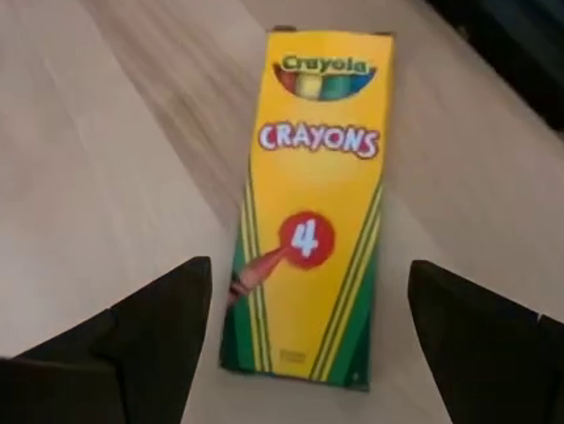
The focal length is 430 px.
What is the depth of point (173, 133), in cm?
13.9
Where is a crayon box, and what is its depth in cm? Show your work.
Pixel: (304, 261)
Endpoints: (293, 377), (320, 32)
Apparent span = √((320 − 293)² + (377 − 32)²) = 346 px
Actual span ≈ 9.7 cm
Distance = focal length × actual span ÷ apparent span = 430 × 9.7 ÷ 346 = 12.1 cm
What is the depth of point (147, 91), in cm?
14.4
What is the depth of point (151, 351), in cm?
6.8
